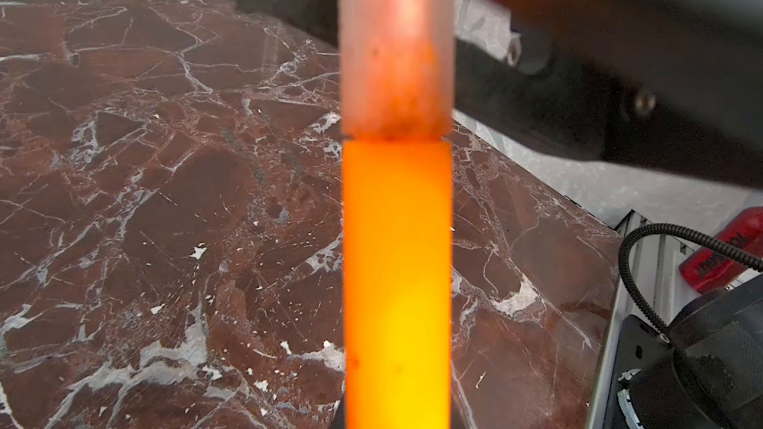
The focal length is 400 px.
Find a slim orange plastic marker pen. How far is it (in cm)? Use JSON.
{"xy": [375, 205], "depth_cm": 4.8}
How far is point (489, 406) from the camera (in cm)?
30.3
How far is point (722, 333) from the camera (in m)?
0.252
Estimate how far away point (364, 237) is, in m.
0.049
